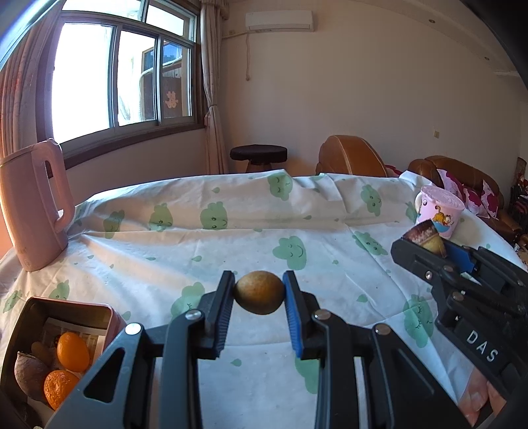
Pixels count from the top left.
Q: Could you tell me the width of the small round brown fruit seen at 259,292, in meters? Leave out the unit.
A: 0.03
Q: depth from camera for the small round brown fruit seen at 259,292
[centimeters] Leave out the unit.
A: 10
